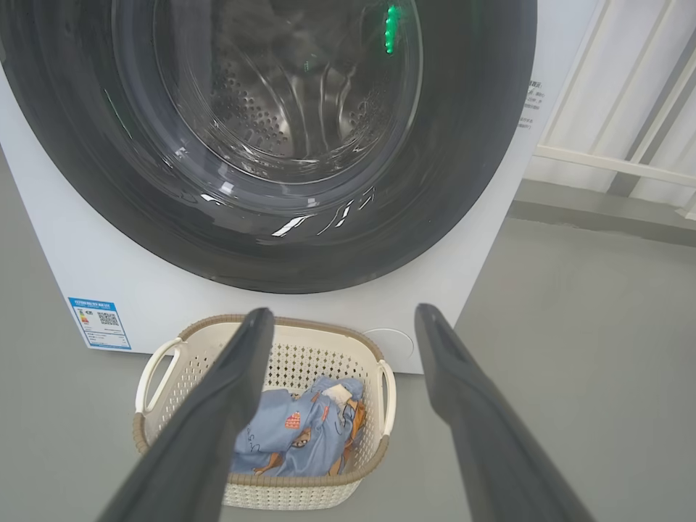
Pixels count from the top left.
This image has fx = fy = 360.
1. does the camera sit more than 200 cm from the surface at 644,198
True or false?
false
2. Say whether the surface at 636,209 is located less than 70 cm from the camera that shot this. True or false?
false
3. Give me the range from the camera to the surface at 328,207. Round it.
around 41 cm
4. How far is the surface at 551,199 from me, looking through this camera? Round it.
around 123 cm
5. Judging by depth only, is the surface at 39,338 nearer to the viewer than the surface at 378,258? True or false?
false
